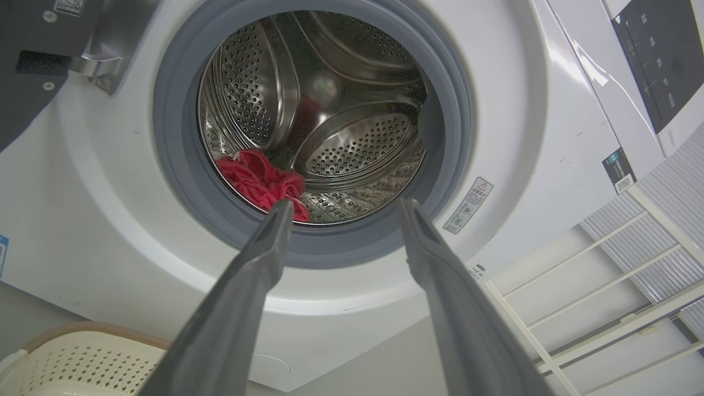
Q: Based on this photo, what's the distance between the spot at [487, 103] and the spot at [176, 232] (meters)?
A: 0.400
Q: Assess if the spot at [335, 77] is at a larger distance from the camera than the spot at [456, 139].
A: Yes.
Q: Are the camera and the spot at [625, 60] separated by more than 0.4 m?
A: No.
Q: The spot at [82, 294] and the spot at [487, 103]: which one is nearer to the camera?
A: spot at [487, 103]
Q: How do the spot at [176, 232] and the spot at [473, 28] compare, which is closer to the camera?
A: spot at [473, 28]
